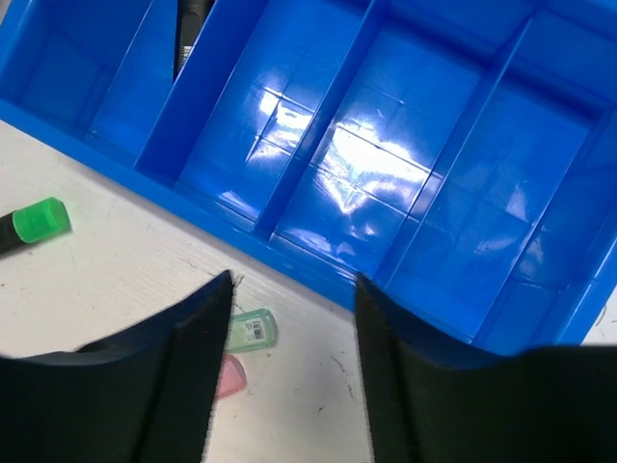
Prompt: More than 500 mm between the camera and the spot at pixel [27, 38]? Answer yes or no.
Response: no

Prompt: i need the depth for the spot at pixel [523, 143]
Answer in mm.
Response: 257 mm

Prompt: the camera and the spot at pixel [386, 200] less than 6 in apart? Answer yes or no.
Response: no

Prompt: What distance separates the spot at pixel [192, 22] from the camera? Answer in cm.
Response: 26.1 cm

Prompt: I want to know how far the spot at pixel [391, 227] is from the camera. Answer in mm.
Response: 265 mm

